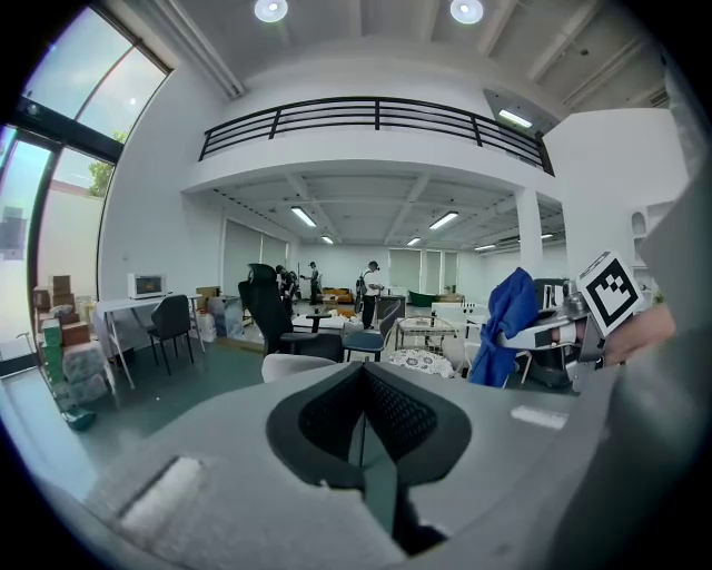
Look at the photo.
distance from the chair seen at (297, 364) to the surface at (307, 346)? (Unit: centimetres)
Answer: roughly 82.9 cm
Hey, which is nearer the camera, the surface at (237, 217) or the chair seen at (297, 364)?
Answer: The chair seen at (297, 364) is closest.
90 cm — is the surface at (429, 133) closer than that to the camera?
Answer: No.
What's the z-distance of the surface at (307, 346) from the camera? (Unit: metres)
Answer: About 1.223 m from the camera.
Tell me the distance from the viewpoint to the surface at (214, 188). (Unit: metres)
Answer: Estimated at 2.379 m.
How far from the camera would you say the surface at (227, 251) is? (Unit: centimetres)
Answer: Roughly 328.6 cm.
